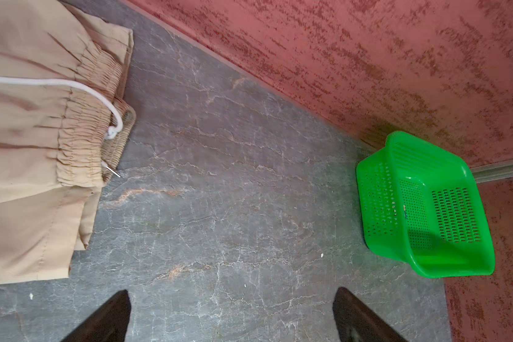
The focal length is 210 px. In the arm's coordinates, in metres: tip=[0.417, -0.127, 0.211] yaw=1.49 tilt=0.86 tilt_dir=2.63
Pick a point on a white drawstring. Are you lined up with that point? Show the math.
White drawstring: at (9, 79)
Where the gripper would land if lowered vertically: (161, 268)
Error right in the picture ~ -0.169 m
Error up in the picture ~ 0.177 m
Picture right, in the arm's axes = (cos(yaw), sin(yaw)) = (cos(1.49), sin(1.49)) = (0.081, 0.997)
Picture up, in the arm's axes = (-sin(yaw), cos(yaw)) = (-0.997, 0.081)
Move = error right * picture right + error up * picture up = -0.169 * (0.081, 0.997) + 0.177 * (-0.997, 0.081) = (-0.190, -0.154) m
New position = tip + move = (0.417, -0.127) + (-0.190, -0.154) = (0.227, -0.281) m
Length of the move = sqrt((-0.190)**2 + (-0.154)**2) = 0.245 m
Lined up (within 0.02 m)? 0.245 >= 0.02, so no
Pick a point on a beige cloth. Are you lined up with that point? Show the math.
Beige cloth: at (24, 148)
Where the gripper would land if lowered vertically: (161, 268)
Error right in the picture ~ -0.142 m
Error up in the picture ~ 0.109 m
Picture right, in the arm's axes = (cos(yaw), sin(yaw)) = (cos(1.49), sin(1.49)) = (0.081, 0.997)
Picture up, in the arm's axes = (-sin(yaw), cos(yaw)) = (-0.997, 0.081)
Move = error right * picture right + error up * picture up = -0.142 * (0.081, 0.997) + 0.109 * (-0.997, 0.081) = (-0.120, -0.133) m
New position = tip + move = (0.417, -0.127) + (-0.120, -0.133) = (0.297, -0.260) m
Length of the move = sqrt((-0.120)**2 + (-0.133)**2) = 0.179 m
Lined up (within 0.02 m)? 0.179 >= 0.02, so no
